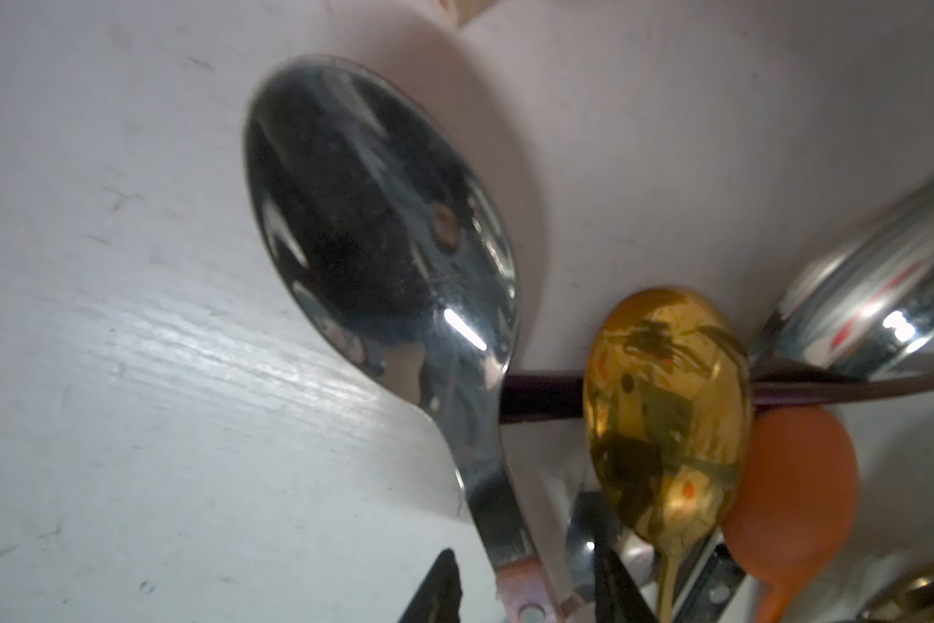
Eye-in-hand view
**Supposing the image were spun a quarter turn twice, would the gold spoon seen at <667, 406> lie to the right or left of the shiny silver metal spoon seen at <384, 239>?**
left

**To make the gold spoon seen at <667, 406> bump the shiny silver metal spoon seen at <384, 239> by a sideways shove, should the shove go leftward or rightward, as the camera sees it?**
leftward

